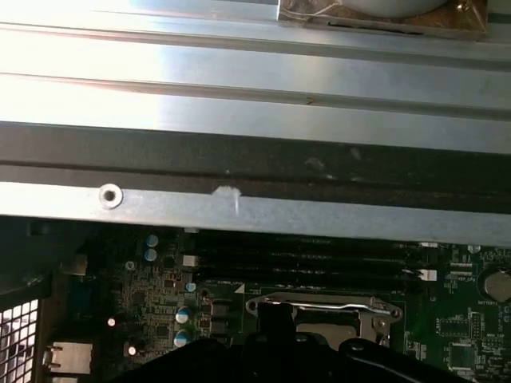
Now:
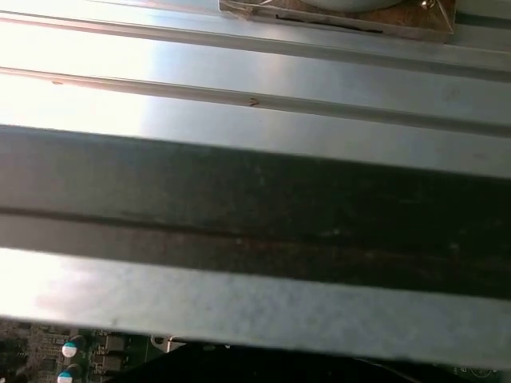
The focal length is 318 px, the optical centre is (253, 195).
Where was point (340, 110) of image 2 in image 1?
[387, 105]
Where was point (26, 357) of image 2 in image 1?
[143, 325]
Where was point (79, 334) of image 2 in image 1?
[185, 305]
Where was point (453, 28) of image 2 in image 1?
[486, 27]
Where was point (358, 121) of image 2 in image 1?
[404, 115]
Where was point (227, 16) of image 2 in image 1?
[284, 25]
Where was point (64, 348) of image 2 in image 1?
[177, 315]
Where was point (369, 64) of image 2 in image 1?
[411, 63]
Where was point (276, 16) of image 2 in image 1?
[328, 23]
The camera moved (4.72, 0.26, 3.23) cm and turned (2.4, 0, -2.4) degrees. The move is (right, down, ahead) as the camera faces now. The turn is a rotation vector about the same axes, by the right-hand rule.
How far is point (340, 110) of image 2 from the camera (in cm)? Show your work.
Same point in image 1: (387, 105)
Lens distortion: small
With the camera's turn undone = (387, 105) rotated by (-2.4, 0, 2.4) degrees = (389, 125)
Shift in x = 389 - 340 = 49 px
Pixels from centre = 389 - 253 = 136 px
Depth = (focal length × move right - pixels from centre × move ahead) / shift = (318 × 4.72 - 136 × 3.23) / 49 = (1500.96 - 439.28) / 49 = 1061.68 / 49 = 21.7 cm
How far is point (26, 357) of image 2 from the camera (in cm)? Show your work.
Same point in image 1: (143, 325)
Lens distortion: small
With the camera's turn undone = (143, 325) rotated by (-2.4, 0, 2.4) degrees = (135, 336)
Shift in x = 135 - 26 = 109 px
Pixels from centre = 135 - 253 = -118 px
Depth = (focal length × move right - pixels from centre × move ahead) / shift = (318 × 4.72 - (-118) × 3.23) / 109 = (1500.96 - (-381.14)) / 109 = 1882.1 / 109 = 17.3 cm
